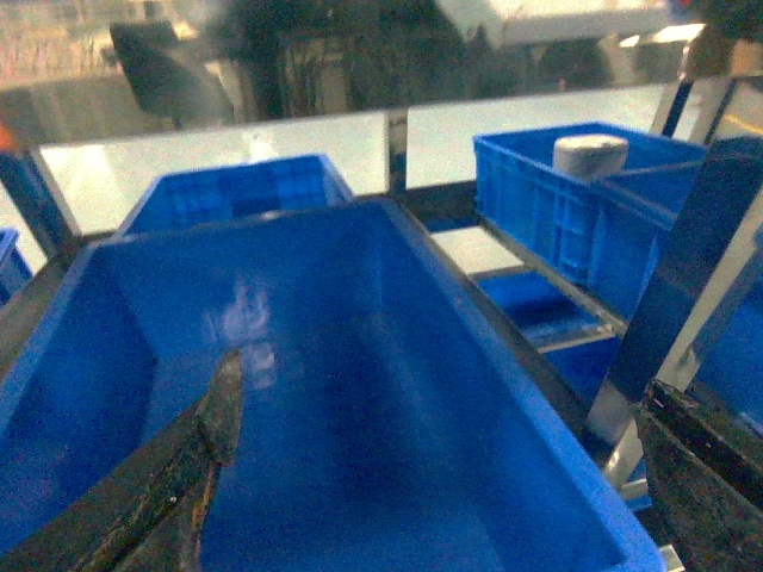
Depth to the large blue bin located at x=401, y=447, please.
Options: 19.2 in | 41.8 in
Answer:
19.2 in
